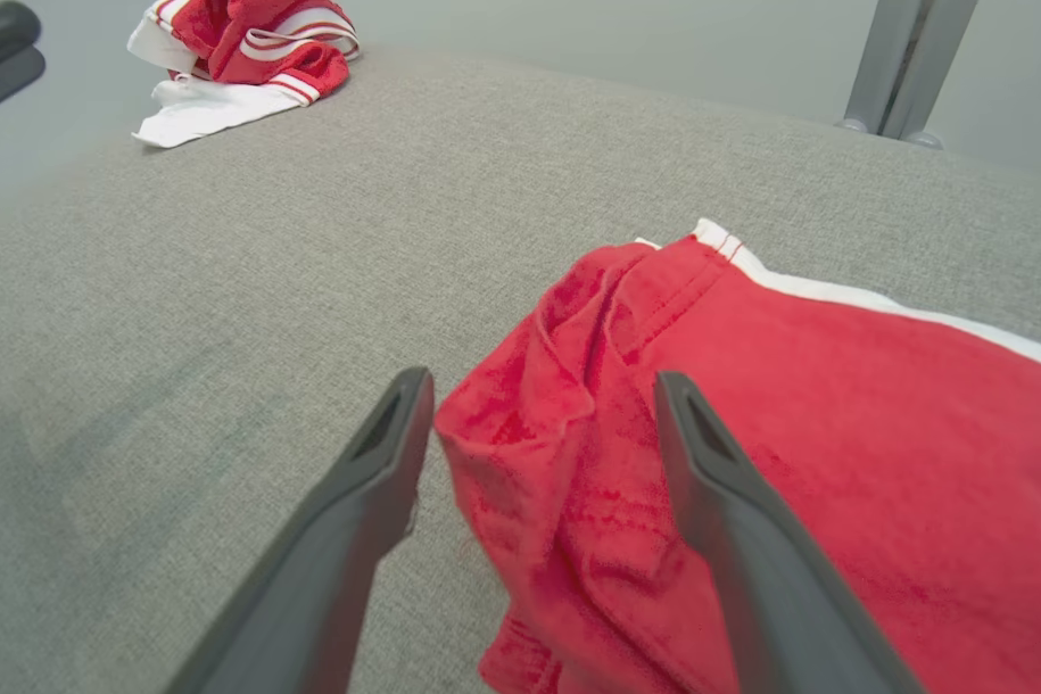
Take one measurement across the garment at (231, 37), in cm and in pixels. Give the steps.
Real size ≈ 15.2 cm
Endpoints: (150, 62), (337, 5)
Apparent size = √((337 − 150)² + (62 − 5)²) = 195 px
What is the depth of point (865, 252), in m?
0.24
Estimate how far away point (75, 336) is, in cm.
27.1
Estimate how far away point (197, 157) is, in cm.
37.4
